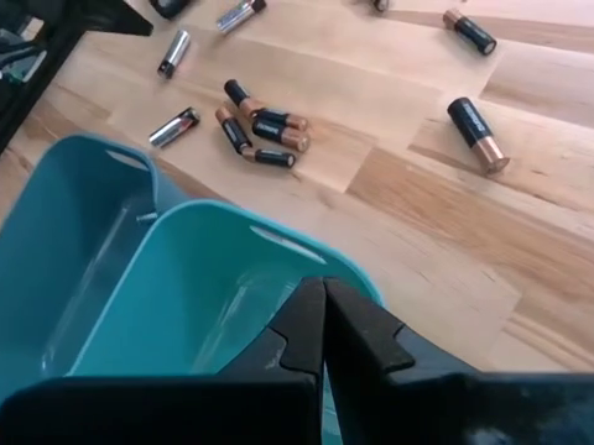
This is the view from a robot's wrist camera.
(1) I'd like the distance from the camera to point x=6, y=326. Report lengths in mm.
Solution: Its depth is about 303 millimeters.
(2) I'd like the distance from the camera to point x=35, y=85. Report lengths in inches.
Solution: 20.0 inches.
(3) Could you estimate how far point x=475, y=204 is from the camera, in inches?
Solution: Close to 9.0 inches.
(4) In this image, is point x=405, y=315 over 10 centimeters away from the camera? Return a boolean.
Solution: true
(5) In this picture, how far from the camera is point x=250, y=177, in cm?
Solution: It's roughly 30.9 centimeters from the lens.
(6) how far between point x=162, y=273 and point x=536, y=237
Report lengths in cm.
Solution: Around 20.2 centimeters, point to point.
